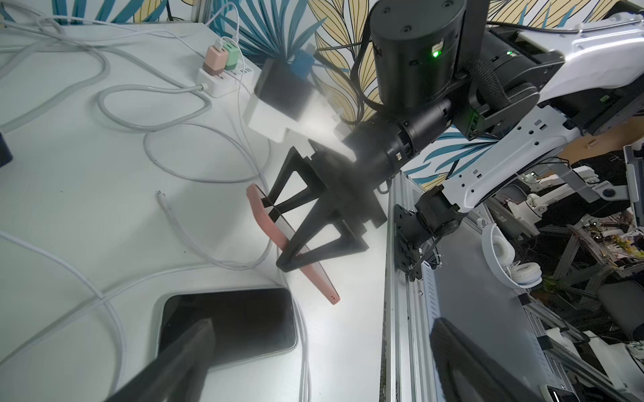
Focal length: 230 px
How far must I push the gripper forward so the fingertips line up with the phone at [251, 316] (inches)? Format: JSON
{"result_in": 4.8}

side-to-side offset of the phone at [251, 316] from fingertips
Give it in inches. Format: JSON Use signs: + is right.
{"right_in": -3.3}

